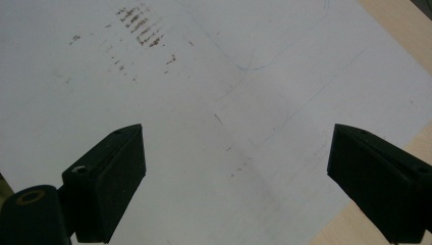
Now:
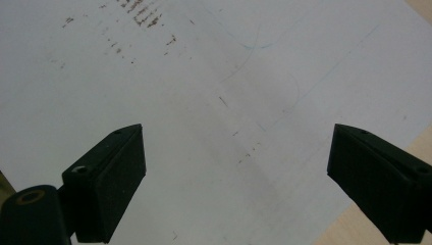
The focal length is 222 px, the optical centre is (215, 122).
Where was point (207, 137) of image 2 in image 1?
[202, 151]
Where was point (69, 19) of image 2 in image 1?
[76, 37]
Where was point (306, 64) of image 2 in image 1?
[295, 86]
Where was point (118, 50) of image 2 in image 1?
[121, 67]
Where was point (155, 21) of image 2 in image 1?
[156, 42]
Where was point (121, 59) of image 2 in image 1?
[124, 76]
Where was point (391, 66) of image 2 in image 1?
[373, 90]
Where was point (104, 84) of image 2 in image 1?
[107, 99]
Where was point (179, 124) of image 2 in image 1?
[176, 138]
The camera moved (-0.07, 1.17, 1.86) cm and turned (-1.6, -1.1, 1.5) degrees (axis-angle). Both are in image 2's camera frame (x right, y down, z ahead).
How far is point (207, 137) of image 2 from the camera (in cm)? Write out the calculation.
Same point in image 1: (202, 151)
Lens distortion: small
Corrected for the turn = (202, 151) rotated by (1.6, 1.1, -1.5) degrees = (207, 145)
Parallax in y = 145 − 137 = 8 px, too small to triangulate
Depth ≈ 25.2 cm
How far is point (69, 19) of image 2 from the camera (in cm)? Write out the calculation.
Same point in image 1: (76, 37)
Lens distortion: small
Corrected for the turn = (76, 37) rotated by (1.6, 1.1, -1.5) degrees = (78, 35)
Parallax in y = 35 − 19 = 16 px
Pixels from centre = 35 − 122 = -87 px
Depth = (focal length × move down − pixels from centre × move ahead) ÷ parallax = (222 × 1.17 − (-87) × 1.86) ÷ 16 = (259.74 − (-161.82)) ÷ 16 = 421.56 ÷ 16 = 26.3 cm
